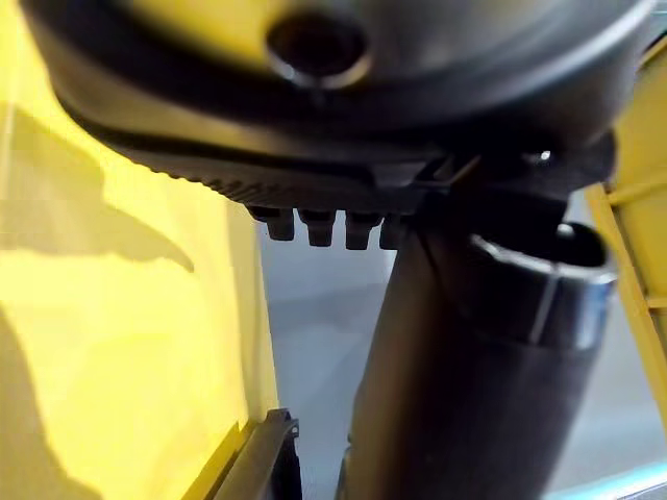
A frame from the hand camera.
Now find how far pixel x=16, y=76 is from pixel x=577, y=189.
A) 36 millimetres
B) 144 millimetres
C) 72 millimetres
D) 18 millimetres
B) 144 millimetres
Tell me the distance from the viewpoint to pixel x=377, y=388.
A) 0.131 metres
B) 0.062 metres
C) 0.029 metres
B) 0.062 metres
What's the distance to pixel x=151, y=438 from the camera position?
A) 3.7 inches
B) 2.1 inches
A) 3.7 inches
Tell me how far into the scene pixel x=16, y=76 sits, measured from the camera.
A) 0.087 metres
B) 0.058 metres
A) 0.087 metres
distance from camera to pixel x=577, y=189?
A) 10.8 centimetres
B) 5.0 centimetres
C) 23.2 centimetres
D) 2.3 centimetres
B) 5.0 centimetres
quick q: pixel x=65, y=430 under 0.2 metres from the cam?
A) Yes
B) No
A) Yes
